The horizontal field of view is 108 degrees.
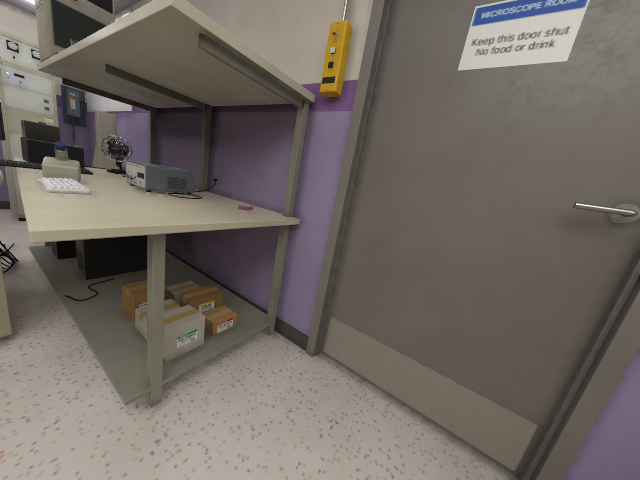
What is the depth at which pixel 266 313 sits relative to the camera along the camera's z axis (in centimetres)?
151.5

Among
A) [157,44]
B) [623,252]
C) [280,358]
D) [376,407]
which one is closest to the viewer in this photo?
[623,252]

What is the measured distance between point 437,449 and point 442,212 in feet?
3.181

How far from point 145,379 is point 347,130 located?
1.348 metres

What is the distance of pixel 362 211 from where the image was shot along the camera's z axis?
1.126 m

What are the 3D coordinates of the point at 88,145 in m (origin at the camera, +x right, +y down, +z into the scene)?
(-3.172, -1.295, 3.175)

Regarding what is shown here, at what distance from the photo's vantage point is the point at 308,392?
1.098m

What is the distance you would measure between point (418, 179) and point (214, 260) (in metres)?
1.532

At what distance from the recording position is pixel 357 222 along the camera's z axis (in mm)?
1147

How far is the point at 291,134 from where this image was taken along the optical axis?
1265 millimetres

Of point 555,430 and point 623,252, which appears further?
point 555,430

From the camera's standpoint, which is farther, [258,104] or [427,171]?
[258,104]

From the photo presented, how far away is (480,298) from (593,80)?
754 mm

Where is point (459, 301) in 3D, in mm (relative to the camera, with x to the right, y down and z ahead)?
(564, 249, 937)

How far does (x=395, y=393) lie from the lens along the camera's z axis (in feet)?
3.693

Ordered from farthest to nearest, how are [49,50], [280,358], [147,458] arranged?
1. [49,50]
2. [280,358]
3. [147,458]

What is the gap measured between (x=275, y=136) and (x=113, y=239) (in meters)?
1.280

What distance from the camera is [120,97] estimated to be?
5.968 feet

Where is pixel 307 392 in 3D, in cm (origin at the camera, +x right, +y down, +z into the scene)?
(-5.9, 72.2, 109.7)

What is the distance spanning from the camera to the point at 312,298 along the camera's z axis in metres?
1.299

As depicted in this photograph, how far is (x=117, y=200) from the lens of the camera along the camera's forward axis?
0.921 metres

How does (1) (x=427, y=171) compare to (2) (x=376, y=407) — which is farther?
(2) (x=376, y=407)

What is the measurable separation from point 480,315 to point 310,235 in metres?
0.830
